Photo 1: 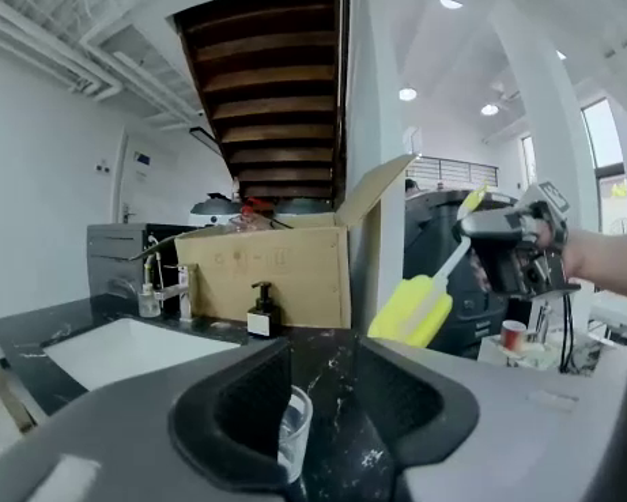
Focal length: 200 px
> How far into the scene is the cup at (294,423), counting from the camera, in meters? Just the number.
0.185
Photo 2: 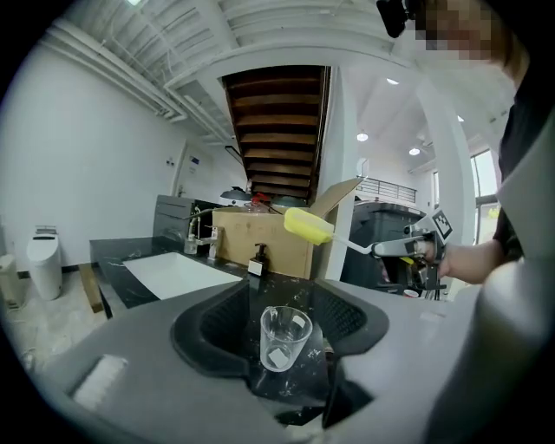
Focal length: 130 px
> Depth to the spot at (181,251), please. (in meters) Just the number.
0.595
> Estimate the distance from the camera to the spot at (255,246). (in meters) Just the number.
0.594
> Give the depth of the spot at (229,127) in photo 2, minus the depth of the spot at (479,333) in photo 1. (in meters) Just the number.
1.553
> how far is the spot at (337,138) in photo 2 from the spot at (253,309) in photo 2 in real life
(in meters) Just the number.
1.247
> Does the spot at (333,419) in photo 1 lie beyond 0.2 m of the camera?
yes
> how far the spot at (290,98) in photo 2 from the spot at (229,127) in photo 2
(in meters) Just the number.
1.614
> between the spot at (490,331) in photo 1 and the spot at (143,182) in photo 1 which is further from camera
spot at (143,182) in photo 1
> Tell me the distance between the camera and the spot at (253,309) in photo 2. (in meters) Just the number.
0.316
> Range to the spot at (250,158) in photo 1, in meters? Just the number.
2.121
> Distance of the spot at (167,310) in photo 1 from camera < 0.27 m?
no
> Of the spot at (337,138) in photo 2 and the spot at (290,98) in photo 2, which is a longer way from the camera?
spot at (290,98) in photo 2
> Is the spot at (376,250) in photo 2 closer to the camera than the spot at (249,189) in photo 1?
yes
